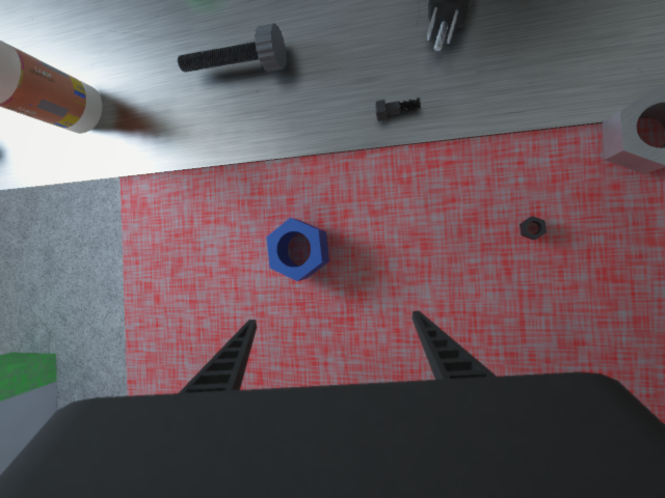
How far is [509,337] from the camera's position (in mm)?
226

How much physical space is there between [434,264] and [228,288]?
15.8 cm

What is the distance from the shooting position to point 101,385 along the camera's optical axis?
1367mm

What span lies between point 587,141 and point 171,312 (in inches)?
12.67

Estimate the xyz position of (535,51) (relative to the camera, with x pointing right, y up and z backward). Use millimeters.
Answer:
(129, 125, -221)

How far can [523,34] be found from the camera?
22.3 centimetres

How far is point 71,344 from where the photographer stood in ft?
4.610

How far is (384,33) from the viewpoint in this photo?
24.5cm

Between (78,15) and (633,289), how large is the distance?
0.481 meters

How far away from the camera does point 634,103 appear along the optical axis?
0.191 meters

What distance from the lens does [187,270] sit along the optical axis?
285 millimetres

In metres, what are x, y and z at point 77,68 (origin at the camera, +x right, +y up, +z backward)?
(-0.228, 0.161, -0.312)

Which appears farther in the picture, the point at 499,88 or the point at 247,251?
the point at 247,251

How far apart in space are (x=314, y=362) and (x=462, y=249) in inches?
5.23

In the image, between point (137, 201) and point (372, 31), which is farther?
point (137, 201)

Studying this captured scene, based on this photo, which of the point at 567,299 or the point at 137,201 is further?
the point at 137,201

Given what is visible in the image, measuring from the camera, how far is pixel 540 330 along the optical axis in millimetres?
221

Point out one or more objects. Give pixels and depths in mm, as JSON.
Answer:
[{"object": "bolt", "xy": [395, 107], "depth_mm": 233}, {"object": "plug", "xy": [445, 18], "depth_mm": 221}, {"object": "bottle", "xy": [46, 92], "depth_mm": 261}, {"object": "nut", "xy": [282, 244], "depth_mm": 252}]
